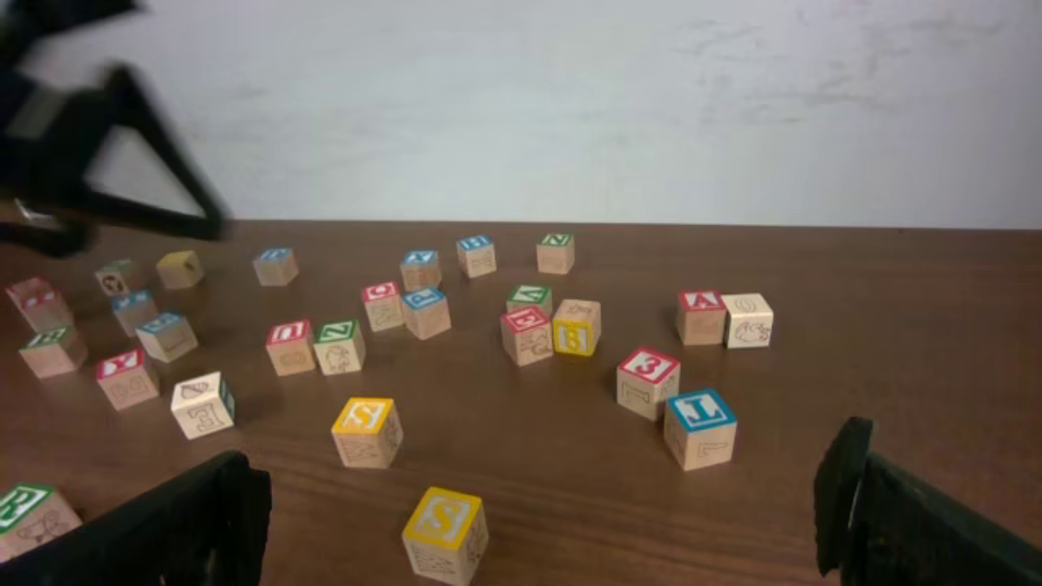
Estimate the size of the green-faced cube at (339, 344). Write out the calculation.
Actual size ~ 4.0 cm
Endpoints: (336, 322), (343, 372)
Apparent size = sqrt((343 - 336)**2 + (372 - 322)**2) = 50 px
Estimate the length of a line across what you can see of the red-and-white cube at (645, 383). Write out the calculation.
Actual size ~ 4.1 cm
Endpoints: (633, 411), (659, 353)
Apparent size = sqrt((659 - 633)**2 + (411 - 353)**2) = 64 px
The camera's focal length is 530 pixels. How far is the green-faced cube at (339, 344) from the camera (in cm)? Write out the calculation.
Depth = focal length * actual size / apparent size = 530 * 4.0 / 50 = 42.4 cm
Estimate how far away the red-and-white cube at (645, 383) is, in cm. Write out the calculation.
Depth = focal length * actual size / apparent size = 530 * 4.1 / 64 = 34.0 cm
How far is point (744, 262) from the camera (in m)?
0.513
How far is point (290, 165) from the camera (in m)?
0.700
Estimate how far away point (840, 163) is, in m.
0.533
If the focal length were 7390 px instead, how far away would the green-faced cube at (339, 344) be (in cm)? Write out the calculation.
Depth = focal length * actual size / apparent size = 7390 * 4.0 / 50 = 591.2 cm
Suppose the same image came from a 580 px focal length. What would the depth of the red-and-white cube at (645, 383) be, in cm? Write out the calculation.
Depth = focal length * actual size / apparent size = 580 * 4.1 / 64 = 37.2 cm
